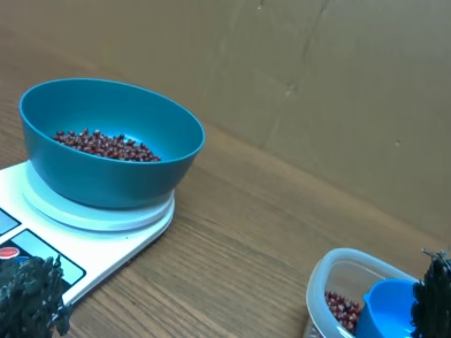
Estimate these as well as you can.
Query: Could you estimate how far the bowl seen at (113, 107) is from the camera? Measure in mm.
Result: 425
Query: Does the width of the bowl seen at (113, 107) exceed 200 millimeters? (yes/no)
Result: No
